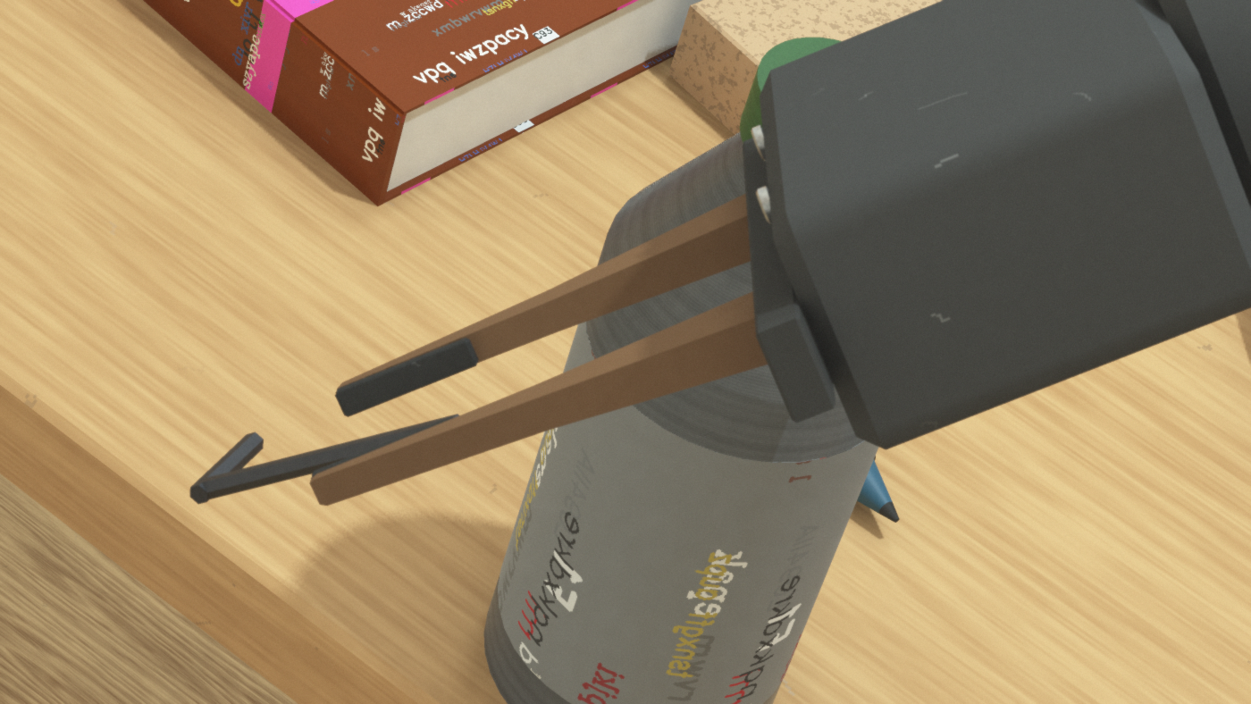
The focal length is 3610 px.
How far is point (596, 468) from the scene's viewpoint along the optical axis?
0.71 m

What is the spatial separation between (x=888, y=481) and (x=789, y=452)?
150 millimetres

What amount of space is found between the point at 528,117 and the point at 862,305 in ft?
1.46

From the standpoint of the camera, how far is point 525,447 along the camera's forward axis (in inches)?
32.23

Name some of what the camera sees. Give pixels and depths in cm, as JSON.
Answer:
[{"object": "hex key", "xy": [282, 469], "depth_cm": 50.5}]

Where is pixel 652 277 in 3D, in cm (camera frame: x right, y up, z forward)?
(0.4, 1.1, 52.1)

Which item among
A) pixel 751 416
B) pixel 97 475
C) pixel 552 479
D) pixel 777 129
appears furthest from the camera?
pixel 97 475

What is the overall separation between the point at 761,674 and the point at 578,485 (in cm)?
6.3

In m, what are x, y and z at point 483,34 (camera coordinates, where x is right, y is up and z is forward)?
(-0.034, 0.077, 0.870)

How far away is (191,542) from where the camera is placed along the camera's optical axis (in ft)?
2.57

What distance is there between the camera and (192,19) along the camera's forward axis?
88.5 cm

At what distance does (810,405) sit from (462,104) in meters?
0.42

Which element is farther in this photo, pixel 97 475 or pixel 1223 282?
pixel 97 475

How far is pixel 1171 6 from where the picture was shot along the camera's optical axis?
477 millimetres

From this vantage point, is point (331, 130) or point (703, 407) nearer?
point (703, 407)

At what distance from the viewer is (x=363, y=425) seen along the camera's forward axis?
31.95 inches

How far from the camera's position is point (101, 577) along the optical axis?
1.90 metres

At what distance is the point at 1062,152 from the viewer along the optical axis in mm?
450
